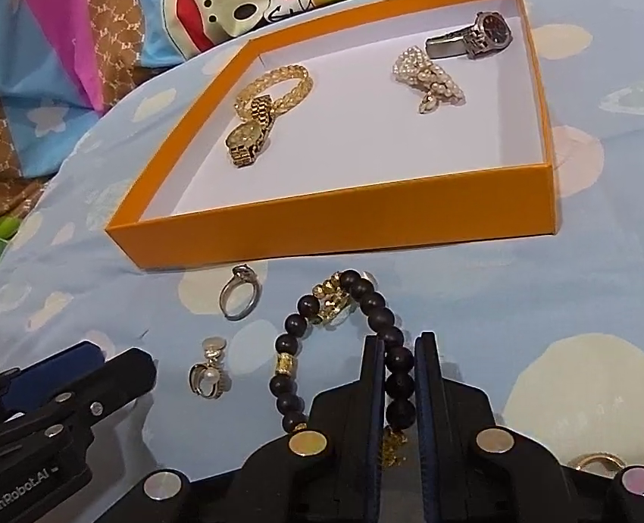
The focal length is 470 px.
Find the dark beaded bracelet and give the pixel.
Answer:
(320, 333)

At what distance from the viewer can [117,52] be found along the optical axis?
1.758 ft

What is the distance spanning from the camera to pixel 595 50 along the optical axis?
210mm

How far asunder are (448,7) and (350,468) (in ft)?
0.991

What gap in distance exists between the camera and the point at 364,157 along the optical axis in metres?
0.227

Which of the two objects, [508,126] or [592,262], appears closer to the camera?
[592,262]

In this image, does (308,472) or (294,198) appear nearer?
(308,472)

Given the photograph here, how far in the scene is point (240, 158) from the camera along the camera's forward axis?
0.875ft

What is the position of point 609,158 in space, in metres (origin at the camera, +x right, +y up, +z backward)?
(0.114, 0.041, -0.160)

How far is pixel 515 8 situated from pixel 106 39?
549mm

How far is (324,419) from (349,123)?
19.4 cm

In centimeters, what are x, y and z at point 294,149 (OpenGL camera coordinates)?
(-1.6, 6.2, -25.8)

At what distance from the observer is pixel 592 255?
0.452 ft

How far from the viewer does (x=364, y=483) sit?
7.2 cm

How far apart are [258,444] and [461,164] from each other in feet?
0.456

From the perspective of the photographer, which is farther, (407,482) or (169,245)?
(169,245)

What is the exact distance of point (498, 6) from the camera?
0.868ft

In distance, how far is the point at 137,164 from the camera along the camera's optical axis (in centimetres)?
34.5
